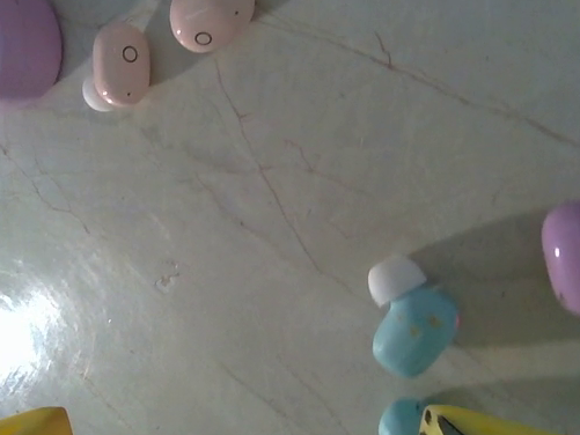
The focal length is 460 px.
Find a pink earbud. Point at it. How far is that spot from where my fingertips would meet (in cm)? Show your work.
Where the fingertips would meet: at (244, 431), depth ~ 9.3 cm
Pink earbud: at (211, 9), depth ~ 10.4 cm
Forward = object depth - fingertip depth = 10.4 - 9.3 = 1.1 cm
Right of the fingertips ~ -0.8 cm
Down from the fingertips ~ -9.2 cm
Total distance = sqrt(forward**2 + right**2 + down**2) = sqrt(1.1**2 + (-0.8)**2 + (-9.2)**2) = 9.3 cm
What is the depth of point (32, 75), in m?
0.142
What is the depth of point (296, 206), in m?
0.119
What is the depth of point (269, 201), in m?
0.123
